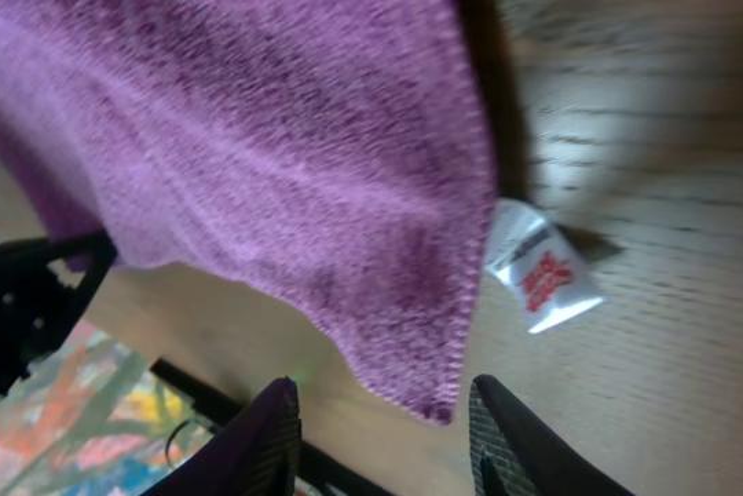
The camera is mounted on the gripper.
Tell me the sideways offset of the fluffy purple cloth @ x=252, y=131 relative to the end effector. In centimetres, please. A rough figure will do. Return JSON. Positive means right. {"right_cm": -3}
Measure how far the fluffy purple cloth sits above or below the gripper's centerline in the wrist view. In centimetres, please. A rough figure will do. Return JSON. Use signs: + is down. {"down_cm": -5}
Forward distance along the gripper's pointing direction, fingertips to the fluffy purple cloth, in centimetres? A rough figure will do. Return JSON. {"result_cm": 4}
